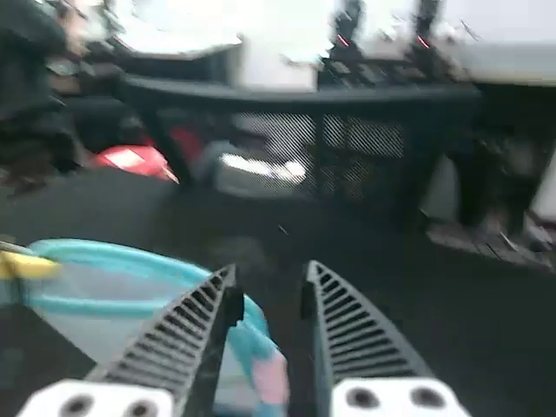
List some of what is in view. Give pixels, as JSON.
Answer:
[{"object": "pouch", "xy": [95, 290]}]

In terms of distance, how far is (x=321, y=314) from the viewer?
103 mm

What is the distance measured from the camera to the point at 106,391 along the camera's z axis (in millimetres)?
74

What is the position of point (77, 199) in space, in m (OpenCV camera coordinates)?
(-0.327, -0.015, 0.622)

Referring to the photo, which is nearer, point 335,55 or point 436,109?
point 436,109

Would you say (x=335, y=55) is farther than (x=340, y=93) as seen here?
Yes

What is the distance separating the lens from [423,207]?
0.521m

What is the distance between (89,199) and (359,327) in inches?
24.29

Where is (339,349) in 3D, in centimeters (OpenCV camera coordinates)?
(1.2, 3.2, 8.9)

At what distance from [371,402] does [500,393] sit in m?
0.320

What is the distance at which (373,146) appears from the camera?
485 millimetres

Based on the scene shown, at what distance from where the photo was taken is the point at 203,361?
0.091 metres

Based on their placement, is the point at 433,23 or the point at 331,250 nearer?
the point at 331,250

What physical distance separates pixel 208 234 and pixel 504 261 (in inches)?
14.23

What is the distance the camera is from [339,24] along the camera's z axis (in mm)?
1093

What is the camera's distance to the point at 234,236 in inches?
20.37

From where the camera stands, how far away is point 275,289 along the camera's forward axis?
17.11 inches

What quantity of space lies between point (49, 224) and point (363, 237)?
1.468 ft
